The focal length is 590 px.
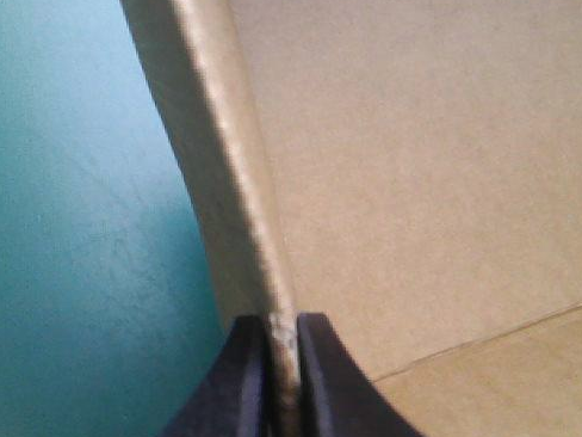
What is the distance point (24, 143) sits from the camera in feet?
1.11

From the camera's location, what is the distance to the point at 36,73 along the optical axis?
350 mm

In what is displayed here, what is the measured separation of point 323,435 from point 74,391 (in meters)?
0.27

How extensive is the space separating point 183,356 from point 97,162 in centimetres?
12.3

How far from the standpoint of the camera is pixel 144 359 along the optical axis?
0.33 meters

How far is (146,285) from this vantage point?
335 mm

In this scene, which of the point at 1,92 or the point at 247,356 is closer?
the point at 247,356

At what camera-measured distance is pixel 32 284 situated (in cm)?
32.2

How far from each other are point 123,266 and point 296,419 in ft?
0.81

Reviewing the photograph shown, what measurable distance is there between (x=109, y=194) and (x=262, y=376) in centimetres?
27.2

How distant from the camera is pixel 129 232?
340 mm

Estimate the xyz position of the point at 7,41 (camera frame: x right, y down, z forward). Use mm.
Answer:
(-171, -107, 352)

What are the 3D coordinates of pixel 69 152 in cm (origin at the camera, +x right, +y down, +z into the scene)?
(-12.9, -3.9, 34.3)

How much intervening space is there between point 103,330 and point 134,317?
0.02 m

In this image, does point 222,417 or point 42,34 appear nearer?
point 222,417

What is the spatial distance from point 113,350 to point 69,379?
0.03 meters

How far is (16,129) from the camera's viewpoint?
339 mm

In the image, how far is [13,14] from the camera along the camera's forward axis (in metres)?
0.36

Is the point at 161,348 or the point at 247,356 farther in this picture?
the point at 161,348

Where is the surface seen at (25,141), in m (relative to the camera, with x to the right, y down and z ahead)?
(-0.153, -0.045, 0.339)

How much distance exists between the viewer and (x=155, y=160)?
1.157 feet
